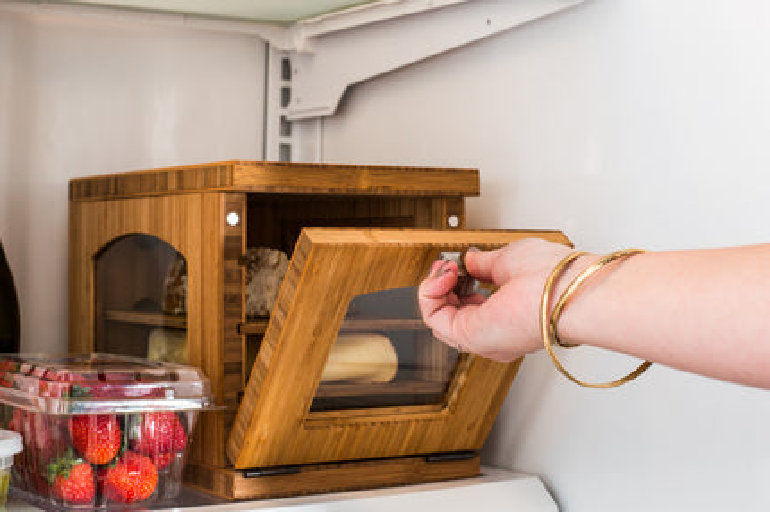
Depth-wise, point x=455, y=154 exceeds the plastic berry container at x=94, y=426 by 0.27 m.
Depth-wise, the red strawberry at x=131, y=478 exceeds the gold bangle bracelet at x=563, y=301 by 0.20 m.
Depth-wise, the clear plastic lid at x=88, y=384 exceeds point x=697, y=287 by 0.25 m.
Depth-wise, point x=344, y=72 exceeds the wooden cheese storage box at x=317, y=326 by 0.38 m.
The photo places point x=190, y=335 at a depth of 1.26 m.
